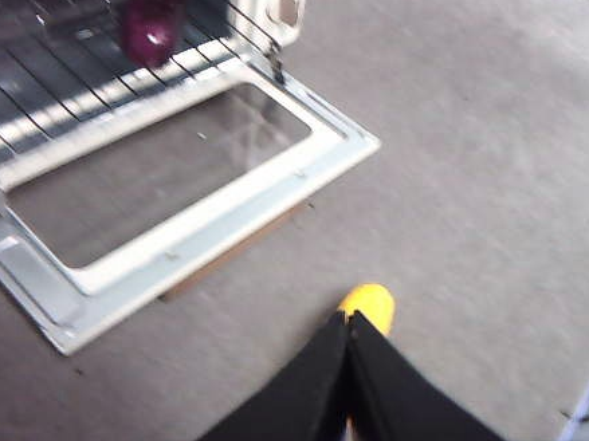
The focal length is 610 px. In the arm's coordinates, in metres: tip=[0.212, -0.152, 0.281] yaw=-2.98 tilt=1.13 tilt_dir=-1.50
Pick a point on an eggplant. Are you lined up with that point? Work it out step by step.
Eggplant: at (156, 6)
Going straight down, the gripper lands: below the image
Error right in the image ≈ -0.117 m
Error up in the image ≈ 0.362 m
Image right, in the arm's axes = (cos(yaw), sin(yaw)) = (cos(-2.98), sin(-2.98)) = (-0.987, -0.161)
Image up, in the arm's axes = (-sin(yaw), cos(yaw)) = (0.161, -0.987)
Move = error right * image right + error up * image up = -0.117 * (-0.987, -0.161) + 0.362 * (0.161, -0.987) = (0.174, -0.338) m
Goal = tip + move = (0.212, -0.152) + (0.174, -0.338) = (0.386, -0.490) m
Distance to move = sqrt(0.174^2 + (-0.338)^2) = 0.380 m
Lined up (within 0.02 m)? 0.380 >= 0.02, so no
